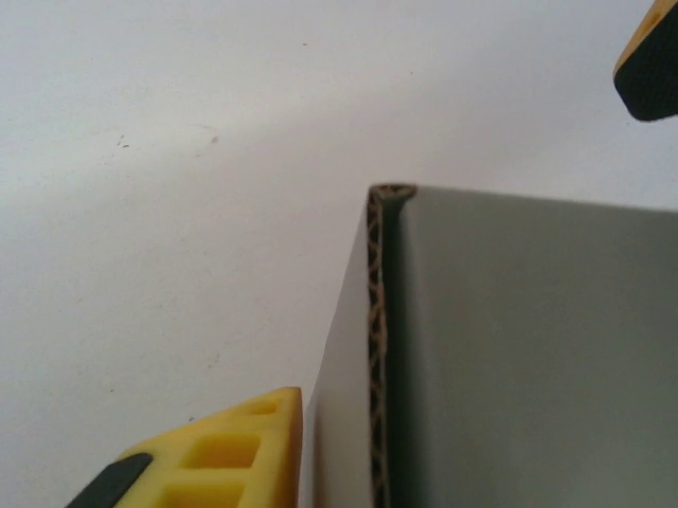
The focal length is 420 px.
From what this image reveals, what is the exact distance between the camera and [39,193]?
0.156 metres

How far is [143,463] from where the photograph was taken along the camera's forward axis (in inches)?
2.41

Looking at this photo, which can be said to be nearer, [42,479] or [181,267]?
[42,479]

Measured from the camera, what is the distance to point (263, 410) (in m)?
0.080

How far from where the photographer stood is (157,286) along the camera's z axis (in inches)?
5.56

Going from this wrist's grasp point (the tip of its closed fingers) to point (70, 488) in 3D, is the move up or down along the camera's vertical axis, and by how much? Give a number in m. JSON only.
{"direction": "down", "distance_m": 0.027}

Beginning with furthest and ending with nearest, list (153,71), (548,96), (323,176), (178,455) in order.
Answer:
(548,96)
(153,71)
(323,176)
(178,455)

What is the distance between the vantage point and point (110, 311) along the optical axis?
0.441 feet

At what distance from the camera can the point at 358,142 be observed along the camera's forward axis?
0.193 m

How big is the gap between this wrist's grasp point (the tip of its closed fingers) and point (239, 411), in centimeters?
2.5

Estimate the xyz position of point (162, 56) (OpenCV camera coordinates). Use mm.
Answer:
(-88, -101, 210)

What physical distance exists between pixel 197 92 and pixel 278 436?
0.177m

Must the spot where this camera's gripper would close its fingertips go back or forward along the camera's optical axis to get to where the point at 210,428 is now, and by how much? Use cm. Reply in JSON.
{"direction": "back", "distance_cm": 2.1}

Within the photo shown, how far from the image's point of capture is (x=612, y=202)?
0.192 metres

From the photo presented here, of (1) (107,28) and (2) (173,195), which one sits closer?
(2) (173,195)

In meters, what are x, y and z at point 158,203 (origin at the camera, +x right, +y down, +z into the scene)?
(-0.068, -0.019, 0.160)

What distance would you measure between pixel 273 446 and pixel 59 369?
0.302 ft

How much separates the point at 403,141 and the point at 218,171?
86 millimetres

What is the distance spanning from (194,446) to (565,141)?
221mm

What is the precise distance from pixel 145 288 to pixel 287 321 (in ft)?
0.163

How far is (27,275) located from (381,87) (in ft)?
0.585

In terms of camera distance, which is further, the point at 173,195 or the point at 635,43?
the point at 173,195

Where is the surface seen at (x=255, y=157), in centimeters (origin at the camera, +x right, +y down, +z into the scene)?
(-3.4, -4.2, 18.0)

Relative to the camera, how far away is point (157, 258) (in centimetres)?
14.7

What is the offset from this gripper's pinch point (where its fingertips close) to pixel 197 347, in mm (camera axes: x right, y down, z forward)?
(-46, -5, 38)

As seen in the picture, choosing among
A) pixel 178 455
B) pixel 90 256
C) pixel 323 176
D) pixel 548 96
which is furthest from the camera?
pixel 548 96

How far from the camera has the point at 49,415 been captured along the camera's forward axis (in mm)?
116
